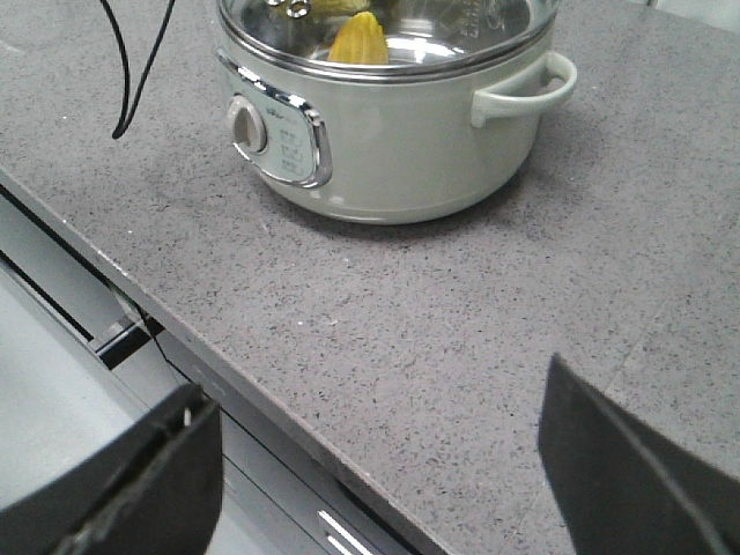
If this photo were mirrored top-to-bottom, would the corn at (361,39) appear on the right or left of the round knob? Right
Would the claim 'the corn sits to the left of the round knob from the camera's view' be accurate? No
